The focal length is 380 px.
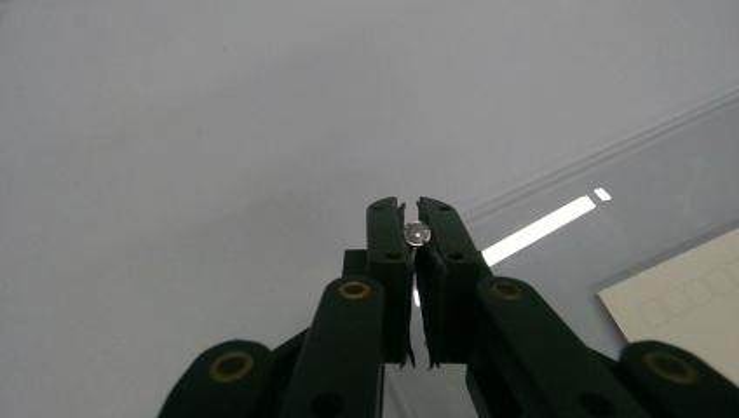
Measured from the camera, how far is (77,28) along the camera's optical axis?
19.3 centimetres

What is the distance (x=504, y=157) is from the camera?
6.54 inches

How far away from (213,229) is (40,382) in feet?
0.26

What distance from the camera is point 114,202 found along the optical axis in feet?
0.52

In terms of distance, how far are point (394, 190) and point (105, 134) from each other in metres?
0.13

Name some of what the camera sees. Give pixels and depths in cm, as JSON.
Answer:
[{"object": "plate", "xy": [610, 175], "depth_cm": 16.3}, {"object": "small silver stud", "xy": [417, 232], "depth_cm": 9.3}]

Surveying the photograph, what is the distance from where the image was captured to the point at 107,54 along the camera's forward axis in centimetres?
18.7

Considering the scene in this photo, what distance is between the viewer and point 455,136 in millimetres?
170

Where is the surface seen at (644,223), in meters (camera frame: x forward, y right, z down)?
(0.155, 0.113, 0.006)

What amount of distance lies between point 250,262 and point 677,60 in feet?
0.73

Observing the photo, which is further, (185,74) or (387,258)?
(185,74)

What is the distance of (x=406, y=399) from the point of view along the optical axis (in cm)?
11.4

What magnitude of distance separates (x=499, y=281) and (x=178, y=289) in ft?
0.41

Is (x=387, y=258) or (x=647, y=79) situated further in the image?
(x=647, y=79)

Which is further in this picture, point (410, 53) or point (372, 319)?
point (410, 53)

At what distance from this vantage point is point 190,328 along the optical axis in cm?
14.1

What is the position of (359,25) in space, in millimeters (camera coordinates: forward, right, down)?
(193, -5, -94)

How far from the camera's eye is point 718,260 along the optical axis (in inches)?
5.89
